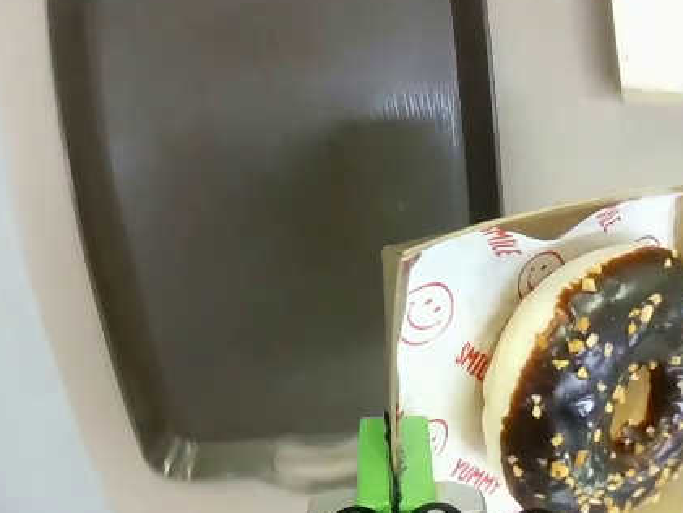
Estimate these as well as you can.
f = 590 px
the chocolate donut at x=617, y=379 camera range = 0.146 meters
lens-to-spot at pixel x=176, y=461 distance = 0.441 meters
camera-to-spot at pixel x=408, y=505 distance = 0.107 meters
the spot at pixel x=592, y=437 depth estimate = 0.151 meters
